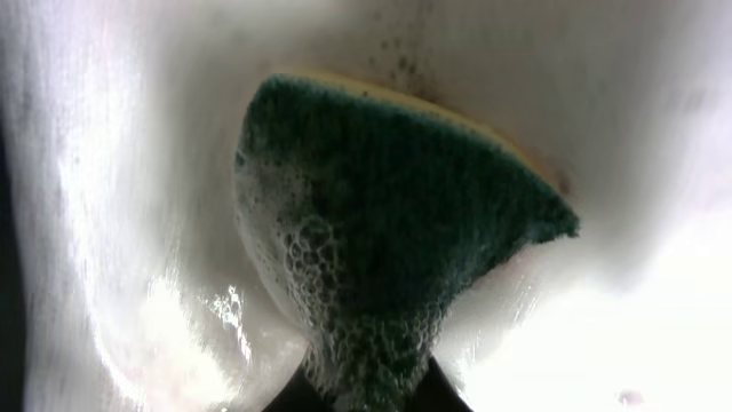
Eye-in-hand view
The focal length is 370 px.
Q: the surface at (531, 272) further from lens than the soapy sponge at (389, 229)
Return a boolean.
A: True
Q: Estimate the camera's range to the surface at (663, 32). Roughly is fine.
A: About 7 centimeters.
Q: What distance separates the surface at (538, 388) from the camera? Roughly is fine.
A: About 11 centimeters.
Q: If I drew a straight line from the surface at (538, 388) to the soapy sponge at (389, 229), how long would it be? Roughly is fine.
A: About 7 centimeters.
Q: Determine the distance from the surface at (76, 81) to the surface at (663, 24). Roughly is fine.
A: About 12 centimeters.
Q: Can you tell how far the surface at (663, 24) is from the camera? Roughly is fine.
A: About 7 centimeters.
Q: What depth would a depth sensor at the camera report for the surface at (76, 81)? Roughly is fine.
A: About 8 centimeters.
Q: Which one's nearer, the surface at (18, 224) or the surface at (539, 387)?
A: The surface at (18, 224).
